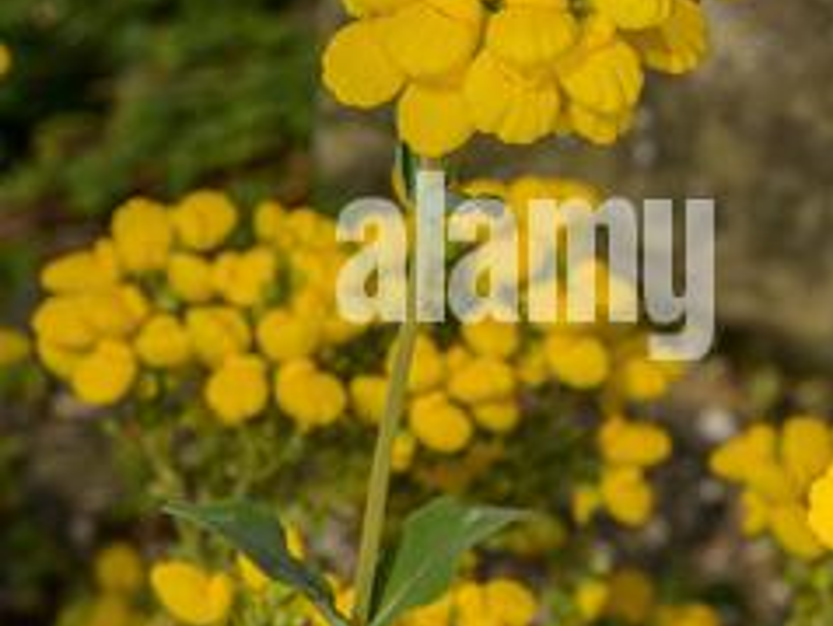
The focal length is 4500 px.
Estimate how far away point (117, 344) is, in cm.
91.8
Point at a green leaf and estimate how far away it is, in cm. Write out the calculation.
Position in the image: (264, 550)
Edge pixels: (176, 501), (348, 624)
Size in pixels = √((348 − 176)² + (624 − 501)²) = 211 px
True size ≈ 3.5 cm
Depth = focal length × true size ÷ size in pixels = 4500 × 3.5 ÷ 211 = 74.6 cm
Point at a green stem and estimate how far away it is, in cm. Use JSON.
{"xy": [372, 561], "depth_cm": 74.9}
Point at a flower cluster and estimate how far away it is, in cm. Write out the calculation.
Position in the image: (327, 368)
Edge pixels: (47, 285), (663, 431)
Size in pixels = √((663 − 47)² + (431 − 285)²) = 633 px
True size ≈ 13.0 cm
Depth = focal length × true size ÷ size in pixels = 4500 × 13.0 ÷ 633 = 92.4 cm
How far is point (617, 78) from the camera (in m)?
0.71
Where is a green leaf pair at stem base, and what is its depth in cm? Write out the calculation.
Position in the image: (397, 575)
Edge pixels: (166, 512), (519, 519)
Size in pixels = √((519 − 166)² + (519 − 512)²) = 353 px
True size ≈ 5.9 cm
Depth = focal length × true size ÷ size in pixels = 4500 × 5.9 ÷ 353 = 75.2 cm
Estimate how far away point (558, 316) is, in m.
0.93
